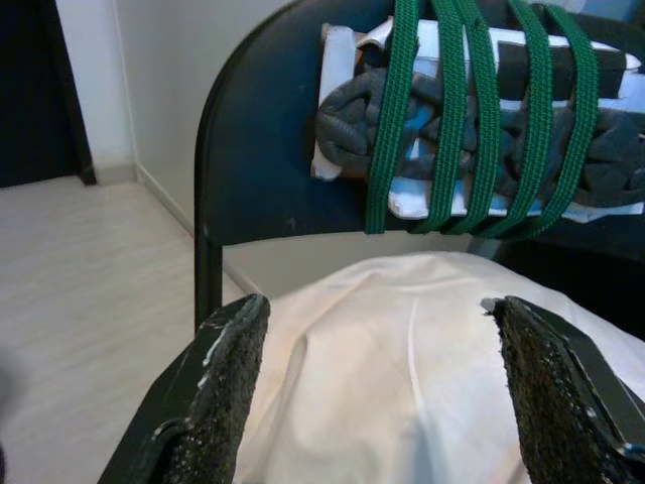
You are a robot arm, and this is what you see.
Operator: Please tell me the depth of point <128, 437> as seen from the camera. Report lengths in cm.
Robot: ~6.2 cm
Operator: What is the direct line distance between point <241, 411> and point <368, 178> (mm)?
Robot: ~200 mm
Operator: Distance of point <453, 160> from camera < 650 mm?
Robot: Yep
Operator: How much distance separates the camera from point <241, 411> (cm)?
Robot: ~8.9 cm
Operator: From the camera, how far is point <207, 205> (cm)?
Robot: ~28.6 cm
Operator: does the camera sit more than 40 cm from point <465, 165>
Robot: Nope
